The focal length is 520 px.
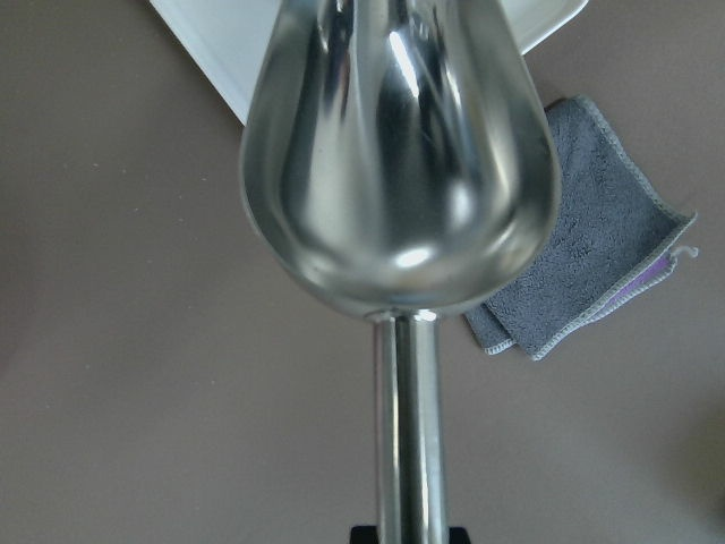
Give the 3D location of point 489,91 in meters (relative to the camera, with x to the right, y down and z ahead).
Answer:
(0.029, -0.041, 0.119)

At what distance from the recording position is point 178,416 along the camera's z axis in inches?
13.89

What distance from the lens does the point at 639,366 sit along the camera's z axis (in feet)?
1.14

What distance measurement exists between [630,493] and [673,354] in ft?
0.34

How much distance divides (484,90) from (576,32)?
23.6 centimetres

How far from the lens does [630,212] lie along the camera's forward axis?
32.2 cm

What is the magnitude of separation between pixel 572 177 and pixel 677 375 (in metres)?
0.16

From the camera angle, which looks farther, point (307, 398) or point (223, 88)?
point (307, 398)

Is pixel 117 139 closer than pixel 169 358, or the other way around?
pixel 117 139

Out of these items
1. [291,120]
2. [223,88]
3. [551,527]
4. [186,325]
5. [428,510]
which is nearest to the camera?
[428,510]

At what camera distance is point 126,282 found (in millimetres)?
335

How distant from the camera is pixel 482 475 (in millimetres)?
363

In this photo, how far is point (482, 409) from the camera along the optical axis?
354 mm

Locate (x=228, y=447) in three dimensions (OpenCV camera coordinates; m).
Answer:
(-0.093, 0.121, 0.357)

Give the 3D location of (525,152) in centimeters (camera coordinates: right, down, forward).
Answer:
(3.7, -2.7, 12.1)

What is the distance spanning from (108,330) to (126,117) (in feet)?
0.45

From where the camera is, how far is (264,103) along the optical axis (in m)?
0.13

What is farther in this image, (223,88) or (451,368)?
(451,368)

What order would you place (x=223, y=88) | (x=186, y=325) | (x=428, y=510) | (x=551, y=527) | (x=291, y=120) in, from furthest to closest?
(x=551, y=527) > (x=186, y=325) > (x=223, y=88) > (x=291, y=120) > (x=428, y=510)

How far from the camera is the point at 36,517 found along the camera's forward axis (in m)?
0.37

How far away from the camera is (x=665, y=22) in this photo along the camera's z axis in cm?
30.8

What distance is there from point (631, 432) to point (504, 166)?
0.31 metres

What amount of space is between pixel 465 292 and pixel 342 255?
2.8cm
